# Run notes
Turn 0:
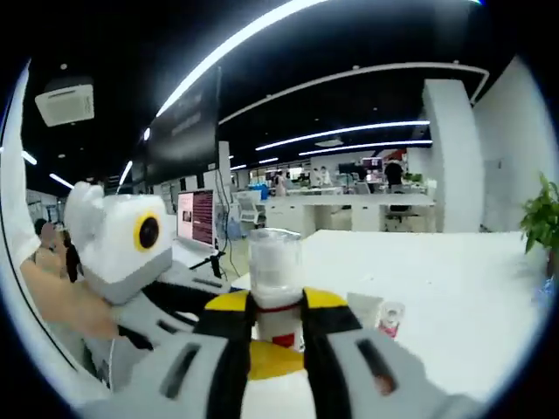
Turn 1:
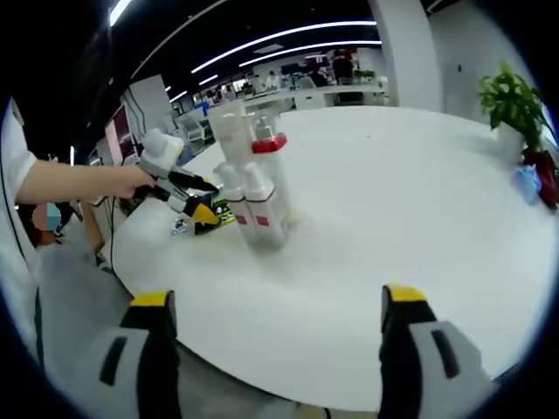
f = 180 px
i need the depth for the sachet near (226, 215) Approximately 0.33 m.
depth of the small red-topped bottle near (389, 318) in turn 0 Estimated at 0.20 m.
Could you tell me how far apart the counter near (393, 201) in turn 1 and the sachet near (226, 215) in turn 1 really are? About 0.29 m.
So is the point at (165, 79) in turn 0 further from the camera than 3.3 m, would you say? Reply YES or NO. NO
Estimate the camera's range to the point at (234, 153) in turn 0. 5.44 m or so.
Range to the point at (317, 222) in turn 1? Around 0.26 m.
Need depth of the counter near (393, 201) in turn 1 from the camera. Looks like 0.25 m.
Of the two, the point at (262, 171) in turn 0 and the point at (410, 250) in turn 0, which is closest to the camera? It looks like the point at (410, 250) in turn 0 is nearer.
